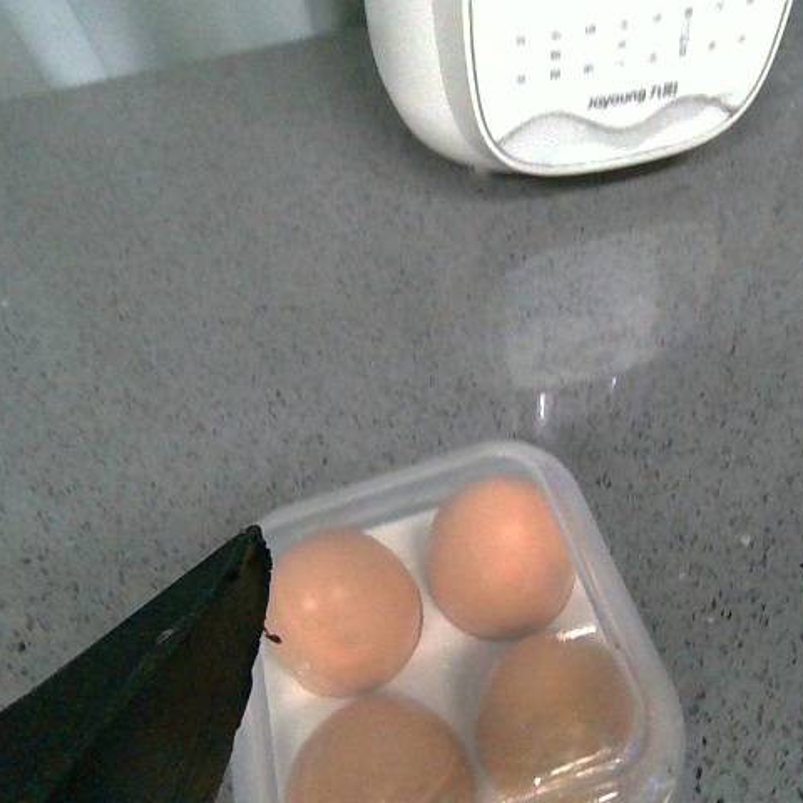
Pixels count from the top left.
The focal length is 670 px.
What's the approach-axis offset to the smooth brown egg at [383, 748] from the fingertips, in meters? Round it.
0.01 m
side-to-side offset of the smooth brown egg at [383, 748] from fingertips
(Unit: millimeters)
left: 29 mm
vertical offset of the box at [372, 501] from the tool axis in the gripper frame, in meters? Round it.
down: 0.04 m
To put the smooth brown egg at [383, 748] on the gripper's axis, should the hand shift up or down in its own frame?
down
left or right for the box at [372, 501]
left
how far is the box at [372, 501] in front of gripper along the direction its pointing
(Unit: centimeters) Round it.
6 cm
